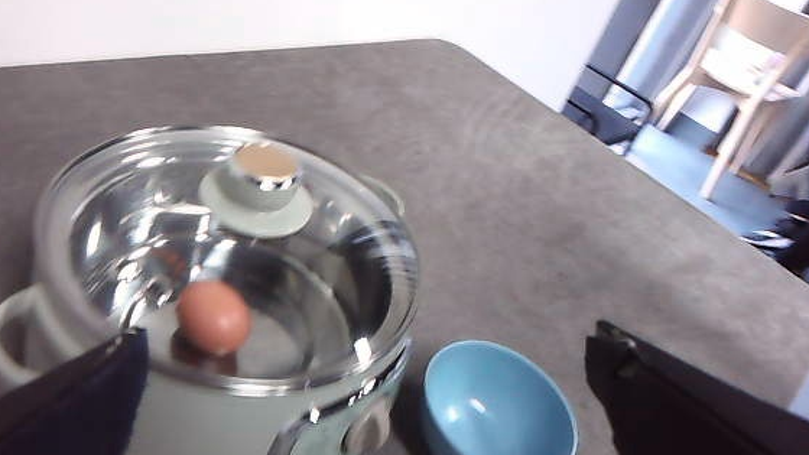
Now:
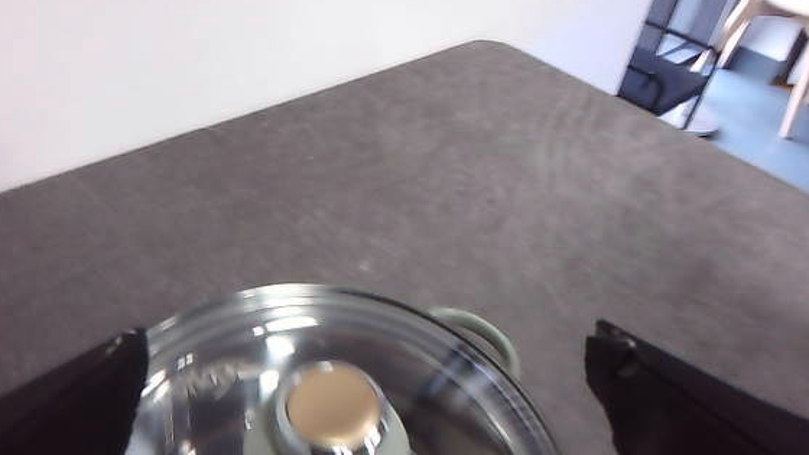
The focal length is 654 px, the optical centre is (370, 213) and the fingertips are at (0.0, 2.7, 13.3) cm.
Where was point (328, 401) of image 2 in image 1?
[265, 159]
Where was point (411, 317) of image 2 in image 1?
[333, 167]
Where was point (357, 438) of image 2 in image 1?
[277, 179]
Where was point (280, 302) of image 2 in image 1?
[240, 137]
